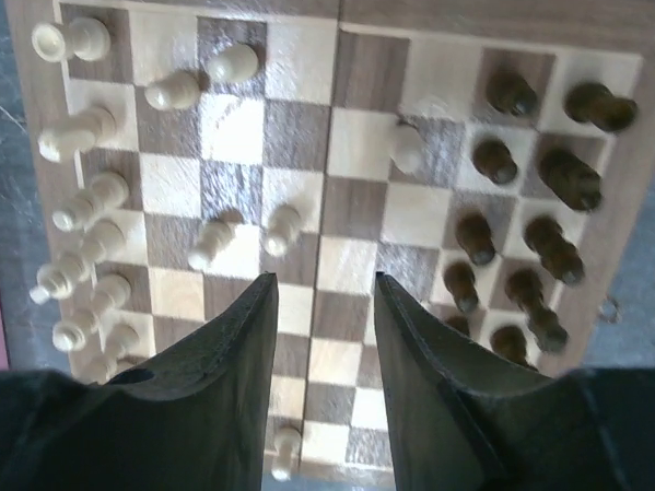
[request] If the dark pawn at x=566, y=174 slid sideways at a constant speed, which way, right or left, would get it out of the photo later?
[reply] Left.
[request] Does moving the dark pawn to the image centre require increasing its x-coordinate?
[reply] No.
